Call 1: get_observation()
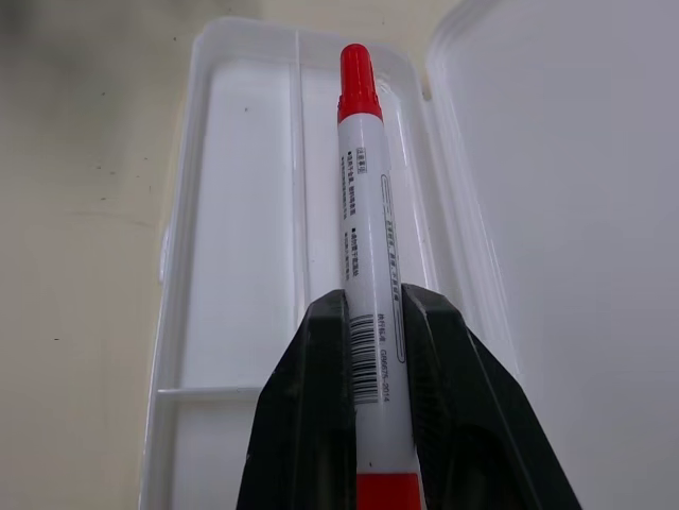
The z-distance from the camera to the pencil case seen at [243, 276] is 5 in.
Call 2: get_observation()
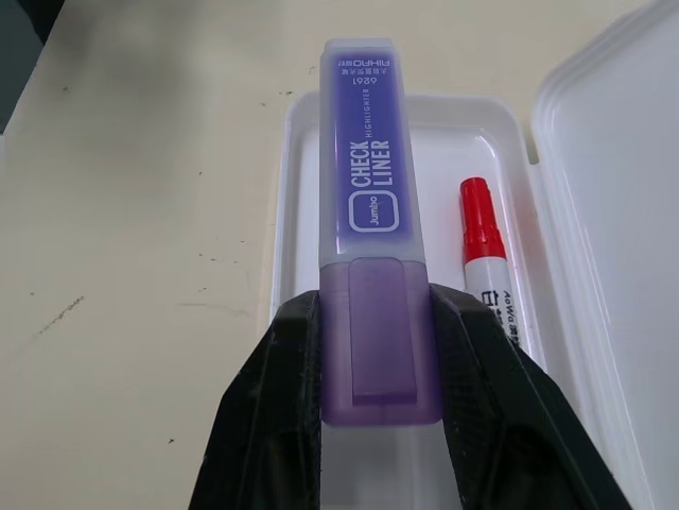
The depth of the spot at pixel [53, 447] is 5 in.
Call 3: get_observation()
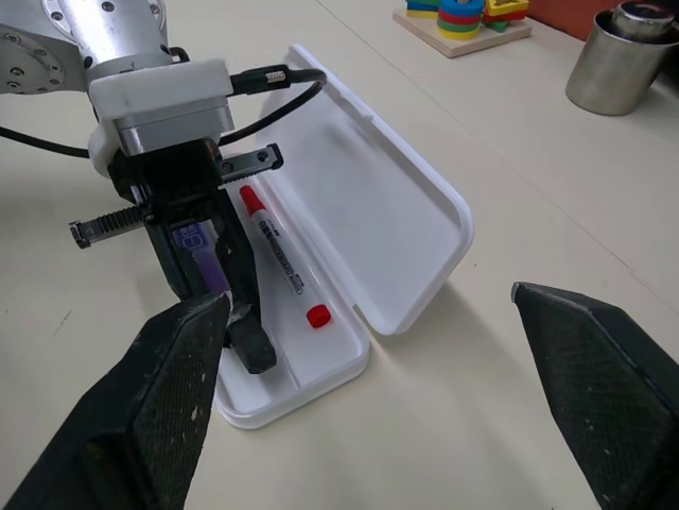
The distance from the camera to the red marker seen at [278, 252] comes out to 11 in.
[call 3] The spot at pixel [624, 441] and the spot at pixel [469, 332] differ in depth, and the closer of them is the spot at pixel [624, 441].
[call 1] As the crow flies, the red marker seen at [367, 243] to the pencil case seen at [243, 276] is 2 in.
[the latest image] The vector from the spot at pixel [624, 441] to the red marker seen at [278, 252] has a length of 9 in.
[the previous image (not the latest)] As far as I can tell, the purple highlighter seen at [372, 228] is 4 in from the camera.
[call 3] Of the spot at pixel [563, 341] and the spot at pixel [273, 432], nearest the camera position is the spot at pixel [563, 341].
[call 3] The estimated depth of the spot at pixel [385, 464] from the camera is 8 in.
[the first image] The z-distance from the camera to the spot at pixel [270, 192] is 6 in.
